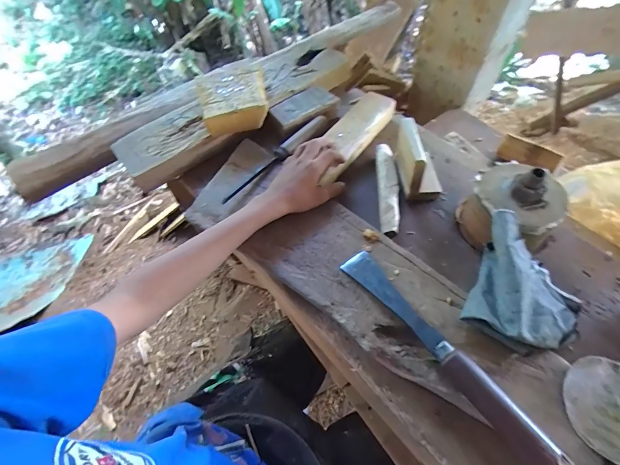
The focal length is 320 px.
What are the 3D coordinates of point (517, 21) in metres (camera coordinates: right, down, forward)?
(0.398, -0.405, 0.620)

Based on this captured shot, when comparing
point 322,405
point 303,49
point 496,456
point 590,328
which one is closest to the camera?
point 496,456

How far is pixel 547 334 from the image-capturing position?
323mm

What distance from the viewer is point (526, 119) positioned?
2.031m

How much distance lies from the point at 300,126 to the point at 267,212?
202 mm

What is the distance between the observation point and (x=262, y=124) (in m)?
0.527

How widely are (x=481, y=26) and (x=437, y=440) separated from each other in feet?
2.245

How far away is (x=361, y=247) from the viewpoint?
1.357 ft

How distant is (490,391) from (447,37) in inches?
26.54

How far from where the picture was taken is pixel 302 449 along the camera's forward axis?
0.370 metres

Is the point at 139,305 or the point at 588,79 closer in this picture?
the point at 139,305

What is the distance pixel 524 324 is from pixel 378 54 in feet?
3.140

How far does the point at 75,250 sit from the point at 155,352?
3.263 feet

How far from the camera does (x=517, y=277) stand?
0.335 meters

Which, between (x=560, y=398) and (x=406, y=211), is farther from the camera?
(x=406, y=211)

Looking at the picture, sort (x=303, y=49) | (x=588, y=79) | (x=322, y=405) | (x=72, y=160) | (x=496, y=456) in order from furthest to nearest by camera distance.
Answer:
(x=588, y=79) > (x=322, y=405) > (x=303, y=49) > (x=72, y=160) > (x=496, y=456)

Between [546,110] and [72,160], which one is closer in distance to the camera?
[72,160]

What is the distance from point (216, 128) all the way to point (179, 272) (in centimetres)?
26.1

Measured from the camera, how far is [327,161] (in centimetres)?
45.0

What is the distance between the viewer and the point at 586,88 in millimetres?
1795

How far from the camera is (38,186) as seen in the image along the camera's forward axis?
0.522 meters

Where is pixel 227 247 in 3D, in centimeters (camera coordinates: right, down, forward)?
(-10.0, 1.8, 39.2)

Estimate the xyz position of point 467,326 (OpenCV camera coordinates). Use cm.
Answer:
(17.3, 10.3, 35.5)
